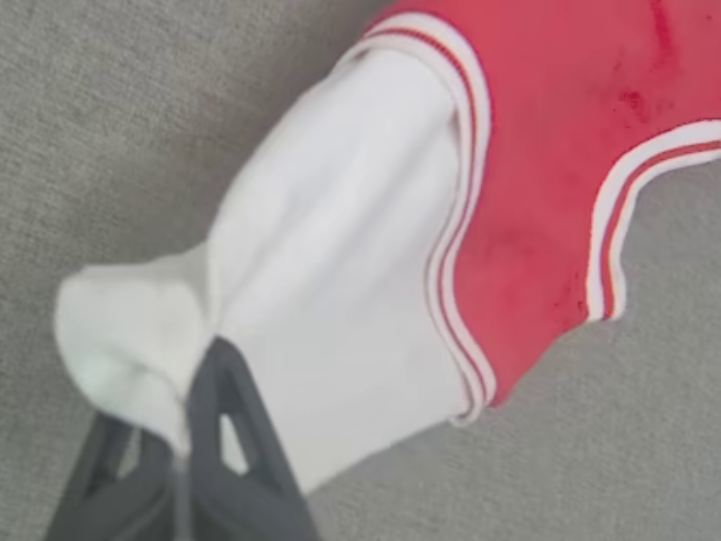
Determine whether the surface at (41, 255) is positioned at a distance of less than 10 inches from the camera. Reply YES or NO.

YES.

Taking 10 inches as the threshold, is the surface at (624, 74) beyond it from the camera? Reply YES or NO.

YES.

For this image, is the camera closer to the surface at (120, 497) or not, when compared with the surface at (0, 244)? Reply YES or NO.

YES.

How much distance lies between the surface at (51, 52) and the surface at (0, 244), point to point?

2.1 inches.

